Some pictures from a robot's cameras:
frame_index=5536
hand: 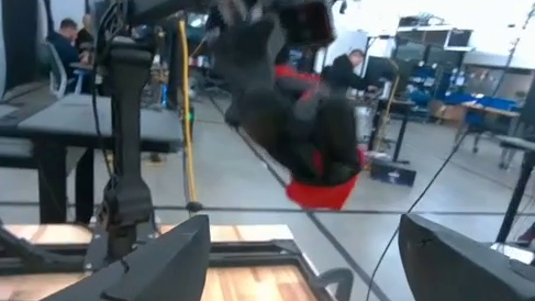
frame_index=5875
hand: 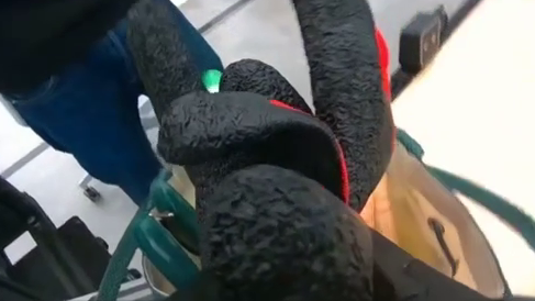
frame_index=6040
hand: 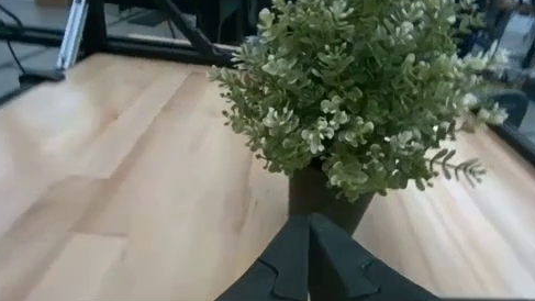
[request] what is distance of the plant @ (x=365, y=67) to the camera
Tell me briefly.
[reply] 21.7 cm or so.
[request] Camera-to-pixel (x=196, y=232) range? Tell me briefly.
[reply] Roughly 30.5 cm.
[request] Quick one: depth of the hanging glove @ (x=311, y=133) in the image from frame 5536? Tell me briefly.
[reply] Somewhere near 26.1 cm.
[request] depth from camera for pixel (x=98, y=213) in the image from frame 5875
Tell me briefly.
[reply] Somewhere near 152.4 cm.
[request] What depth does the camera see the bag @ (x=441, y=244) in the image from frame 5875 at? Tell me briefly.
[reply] Estimated at 15.4 cm.
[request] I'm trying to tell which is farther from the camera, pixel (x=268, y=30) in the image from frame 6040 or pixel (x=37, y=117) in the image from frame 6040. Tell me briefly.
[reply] Pixel (x=37, y=117) in the image from frame 6040 is further.
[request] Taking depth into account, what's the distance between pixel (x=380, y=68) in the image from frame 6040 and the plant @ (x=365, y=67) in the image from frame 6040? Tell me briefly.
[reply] roughly 0.9 cm
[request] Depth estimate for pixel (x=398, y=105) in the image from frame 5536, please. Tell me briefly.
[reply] Close to 478.1 cm.
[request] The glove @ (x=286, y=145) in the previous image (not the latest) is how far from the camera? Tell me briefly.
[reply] It's roughly 8.6 cm from the lens.
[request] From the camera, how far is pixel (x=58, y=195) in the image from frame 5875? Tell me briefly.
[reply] About 165.5 cm from the camera.
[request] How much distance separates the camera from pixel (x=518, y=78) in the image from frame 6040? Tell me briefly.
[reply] 423.2 cm, roughly.
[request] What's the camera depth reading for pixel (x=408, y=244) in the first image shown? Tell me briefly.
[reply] 9.9 cm.
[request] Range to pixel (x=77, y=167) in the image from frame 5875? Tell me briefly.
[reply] Around 175.7 cm.
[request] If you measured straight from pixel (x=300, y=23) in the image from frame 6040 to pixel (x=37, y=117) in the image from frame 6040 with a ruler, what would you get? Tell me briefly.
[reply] Estimated: 38.8 cm.
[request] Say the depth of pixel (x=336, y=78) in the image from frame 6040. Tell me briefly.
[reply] 21.9 cm or so.
